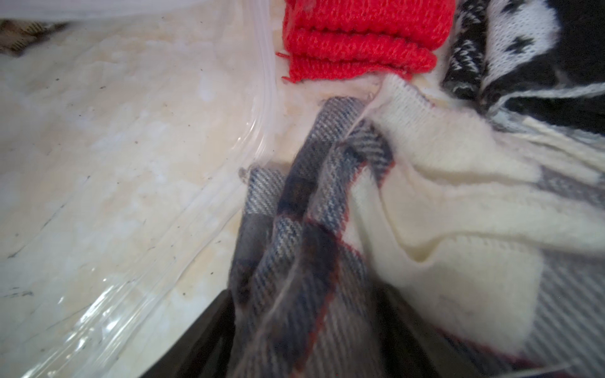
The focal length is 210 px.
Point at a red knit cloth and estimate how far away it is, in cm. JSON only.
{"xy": [345, 38], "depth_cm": 14.8}
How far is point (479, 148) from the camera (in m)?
0.09
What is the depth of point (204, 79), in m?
0.17
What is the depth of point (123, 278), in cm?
12.2
